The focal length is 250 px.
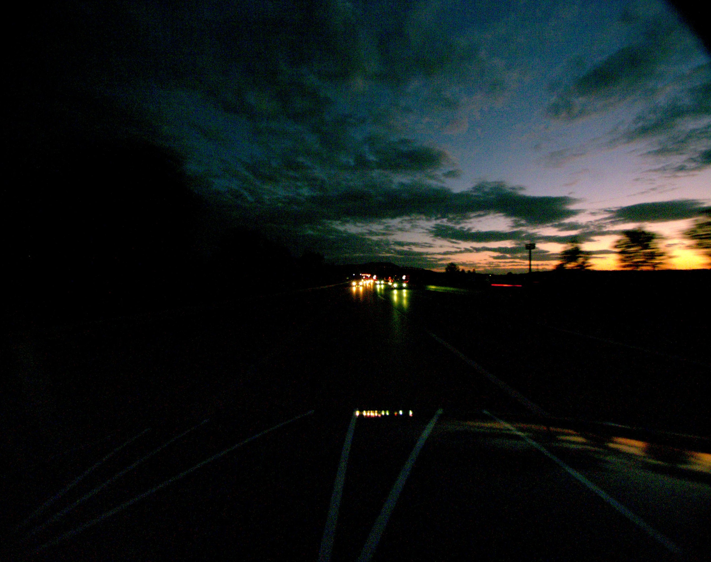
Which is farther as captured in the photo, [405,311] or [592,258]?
[592,258]

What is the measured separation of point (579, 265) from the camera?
127ft

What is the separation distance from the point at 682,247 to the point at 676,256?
509cm

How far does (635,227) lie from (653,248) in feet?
9.75

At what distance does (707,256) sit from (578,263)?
16.4 meters

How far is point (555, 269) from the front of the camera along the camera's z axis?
1651 inches

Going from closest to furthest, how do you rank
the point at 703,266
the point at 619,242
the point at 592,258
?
the point at 703,266 < the point at 619,242 < the point at 592,258

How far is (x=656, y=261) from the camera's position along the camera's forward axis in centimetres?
2811

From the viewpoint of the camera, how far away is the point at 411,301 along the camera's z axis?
18693 millimetres

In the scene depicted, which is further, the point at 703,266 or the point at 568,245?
the point at 568,245

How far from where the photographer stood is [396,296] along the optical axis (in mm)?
23871

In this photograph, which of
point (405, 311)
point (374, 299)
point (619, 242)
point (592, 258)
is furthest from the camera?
point (592, 258)

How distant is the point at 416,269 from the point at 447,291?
108 feet

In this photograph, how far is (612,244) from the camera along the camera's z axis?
102 feet

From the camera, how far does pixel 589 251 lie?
37.1 metres

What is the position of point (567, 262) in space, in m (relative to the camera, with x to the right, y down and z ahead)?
(32.47, -3.23, 38.41)

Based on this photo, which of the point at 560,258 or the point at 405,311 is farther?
the point at 560,258

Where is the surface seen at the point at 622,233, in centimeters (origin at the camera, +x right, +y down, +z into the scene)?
(3189, -609, 2998)

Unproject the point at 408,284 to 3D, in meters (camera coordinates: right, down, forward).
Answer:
(10.62, 0.09, 51.18)

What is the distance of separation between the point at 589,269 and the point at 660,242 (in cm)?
756

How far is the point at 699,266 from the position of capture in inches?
965

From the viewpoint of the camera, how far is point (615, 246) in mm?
30693

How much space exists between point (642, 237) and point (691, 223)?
182 inches
